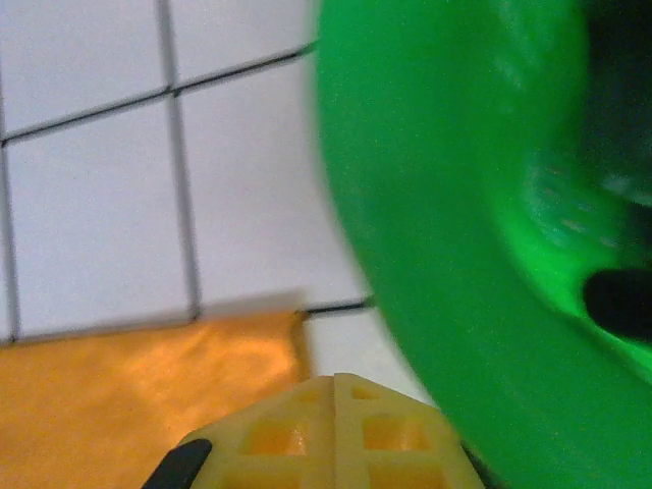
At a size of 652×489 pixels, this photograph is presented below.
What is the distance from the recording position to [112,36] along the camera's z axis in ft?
0.596

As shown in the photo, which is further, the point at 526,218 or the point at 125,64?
the point at 125,64

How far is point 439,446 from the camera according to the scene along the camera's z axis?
0.067 m

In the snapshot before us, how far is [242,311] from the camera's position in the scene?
6.27 inches

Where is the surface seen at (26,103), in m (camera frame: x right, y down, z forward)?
(-0.145, -0.071, 0.193)

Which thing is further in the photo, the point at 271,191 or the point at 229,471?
the point at 271,191

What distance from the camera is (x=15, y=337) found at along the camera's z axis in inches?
7.46

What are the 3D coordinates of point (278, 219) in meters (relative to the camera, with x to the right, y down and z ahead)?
(-0.018, -0.011, 0.157)

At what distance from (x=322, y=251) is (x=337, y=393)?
7.5 cm

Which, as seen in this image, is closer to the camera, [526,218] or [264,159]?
[526,218]

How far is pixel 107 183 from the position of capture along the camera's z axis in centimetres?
17.9

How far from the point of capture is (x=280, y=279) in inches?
6.13

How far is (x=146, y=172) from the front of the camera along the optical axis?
174 mm

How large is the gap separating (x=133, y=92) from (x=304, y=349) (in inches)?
5.31

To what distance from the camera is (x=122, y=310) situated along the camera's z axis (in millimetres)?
174

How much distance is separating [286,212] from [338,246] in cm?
2.5

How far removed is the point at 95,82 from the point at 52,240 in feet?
0.250

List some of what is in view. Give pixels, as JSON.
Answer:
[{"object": "green basket wall", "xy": [438, 204]}]
